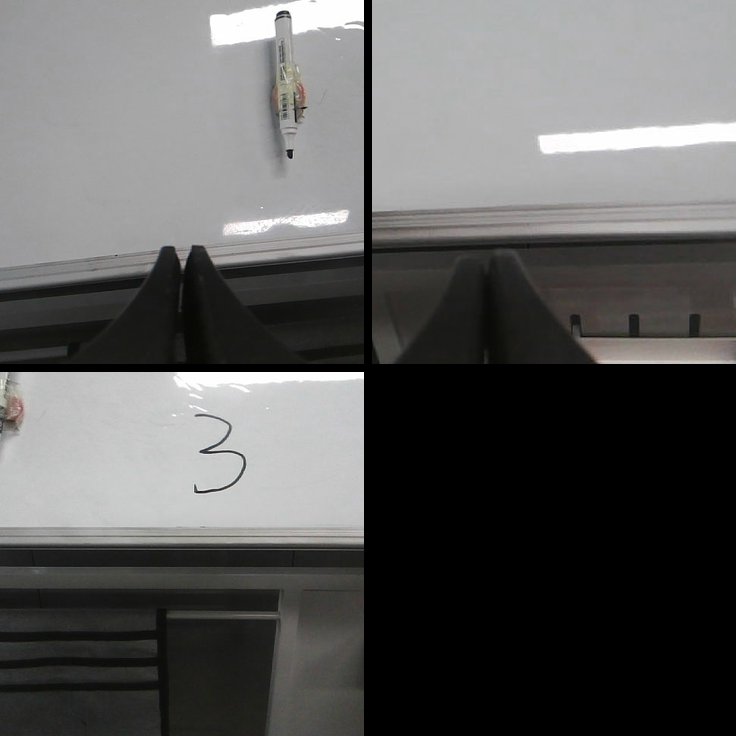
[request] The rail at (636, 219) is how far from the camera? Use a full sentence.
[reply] From the viewpoint of this photo, the rail at (636, 219) is 315 mm away.
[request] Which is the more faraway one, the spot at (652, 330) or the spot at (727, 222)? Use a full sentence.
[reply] Of the spot at (652, 330) and the spot at (727, 222), the one farther from the camera is the spot at (652, 330).
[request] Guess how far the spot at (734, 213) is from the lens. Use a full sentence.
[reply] The z-distance from the camera to the spot at (734, 213) is 312 mm.
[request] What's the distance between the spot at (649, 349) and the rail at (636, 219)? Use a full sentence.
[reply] Taking depth into account, the spot at (649, 349) and the rail at (636, 219) are 143 mm apart.
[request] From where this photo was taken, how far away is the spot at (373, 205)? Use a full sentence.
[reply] The photo places the spot at (373, 205) at a depth of 327 mm.
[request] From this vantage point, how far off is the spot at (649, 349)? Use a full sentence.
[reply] The distance from the camera to the spot at (649, 349) is 419 mm.
